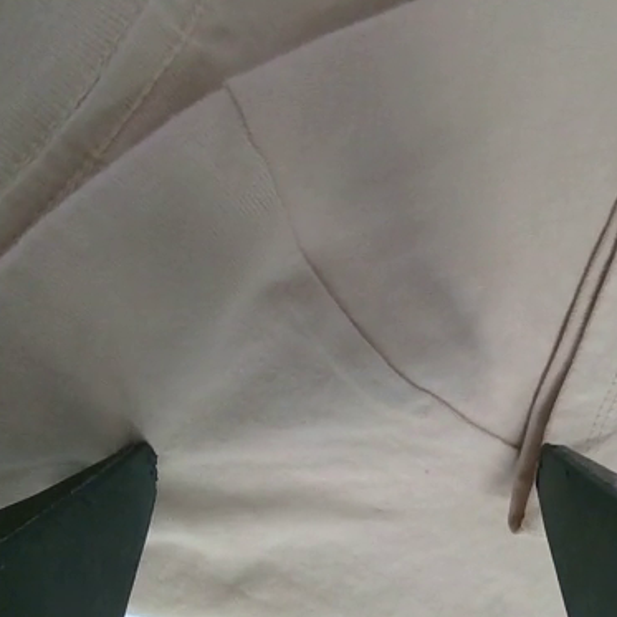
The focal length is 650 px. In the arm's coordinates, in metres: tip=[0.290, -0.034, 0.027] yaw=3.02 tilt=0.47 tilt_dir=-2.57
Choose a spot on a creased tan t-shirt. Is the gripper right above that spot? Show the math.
Creased tan t-shirt: pixel (363, 224)
Where the gripper would land: (328, 432)
Gap right in the picture ≈ 0.011 m
Gap up in the picture ≈ 0.048 m
Picture right, in the arm's axes = (cos(yaw), sin(yaw)) = (cos(3.02), sin(3.02)) = (-0.993, 0.121)
Picture up, in the arm's axes = (-sin(yaw), cos(yaw)) = (-0.121, -0.993)
Move = gap right × picture right + gap up × picture up = 0.011 × (-0.993, 0.121) + 0.048 × (-0.121, -0.993) = (-0.017, -0.046) m
Goal = tip + move = (0.290, -0.034) + (-0.017, -0.046) = (0.273, -0.080) m
Length of the move = √((-0.017)² + (-0.046)²) = 0.049 m
Lined up (within 0.02 m)? 0.049 ≥ 0.02, so no
